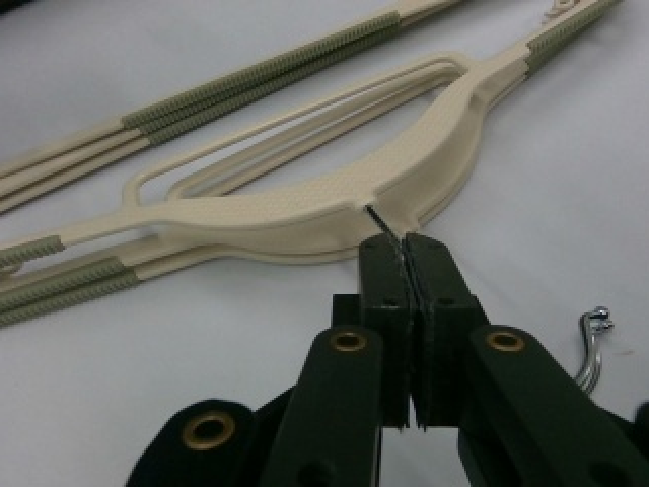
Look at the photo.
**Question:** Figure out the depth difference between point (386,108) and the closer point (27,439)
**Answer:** around 2.3 in

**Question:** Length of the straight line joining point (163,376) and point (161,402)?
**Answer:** around 0.4 in

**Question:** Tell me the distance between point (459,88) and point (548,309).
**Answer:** around 3.7 in

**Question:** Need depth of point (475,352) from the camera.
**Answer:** around 2.7 in

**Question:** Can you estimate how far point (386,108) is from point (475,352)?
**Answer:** around 6.5 in

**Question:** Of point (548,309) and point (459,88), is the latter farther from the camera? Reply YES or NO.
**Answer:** YES

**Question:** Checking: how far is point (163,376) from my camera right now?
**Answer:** around 6.2 in

